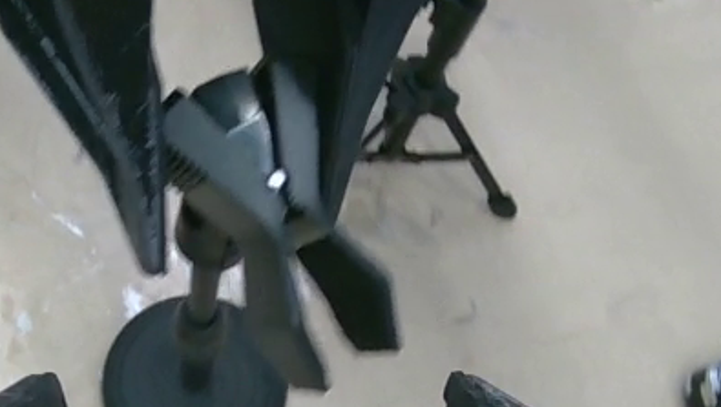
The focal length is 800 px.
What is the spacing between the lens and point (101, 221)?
1.614 feet

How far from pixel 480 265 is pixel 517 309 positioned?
0.037 m

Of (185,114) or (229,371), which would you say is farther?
(229,371)

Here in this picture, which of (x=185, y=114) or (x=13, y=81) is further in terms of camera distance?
(x=13, y=81)

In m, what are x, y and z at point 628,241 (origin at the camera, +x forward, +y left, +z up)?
(0.567, -0.180, -0.028)

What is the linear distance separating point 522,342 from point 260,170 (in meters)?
0.364

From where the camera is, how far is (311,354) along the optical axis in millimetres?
188

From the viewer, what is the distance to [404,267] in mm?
523

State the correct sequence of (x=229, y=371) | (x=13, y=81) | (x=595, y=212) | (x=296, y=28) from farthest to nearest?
(x=595, y=212) > (x=13, y=81) > (x=229, y=371) > (x=296, y=28)

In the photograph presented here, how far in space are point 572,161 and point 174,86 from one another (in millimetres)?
282

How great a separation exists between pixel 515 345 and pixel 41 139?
33.6cm

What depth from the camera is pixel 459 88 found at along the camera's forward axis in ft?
1.942

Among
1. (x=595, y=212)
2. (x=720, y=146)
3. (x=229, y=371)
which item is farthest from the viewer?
(x=720, y=146)

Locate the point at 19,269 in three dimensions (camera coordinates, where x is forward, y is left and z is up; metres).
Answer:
(0.467, 0.211, -0.040)

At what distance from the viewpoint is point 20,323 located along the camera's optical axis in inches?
17.85

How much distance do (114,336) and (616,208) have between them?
13.83 inches

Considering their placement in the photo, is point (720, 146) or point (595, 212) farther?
point (720, 146)

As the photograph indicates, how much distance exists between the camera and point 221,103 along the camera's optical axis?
193mm

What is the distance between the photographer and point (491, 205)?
545 mm

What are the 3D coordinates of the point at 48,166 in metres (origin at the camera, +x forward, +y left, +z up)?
(0.500, 0.203, 0.024)

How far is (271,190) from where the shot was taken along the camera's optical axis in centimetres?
19.1

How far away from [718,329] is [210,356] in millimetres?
345

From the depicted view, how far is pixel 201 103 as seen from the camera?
19.2 cm
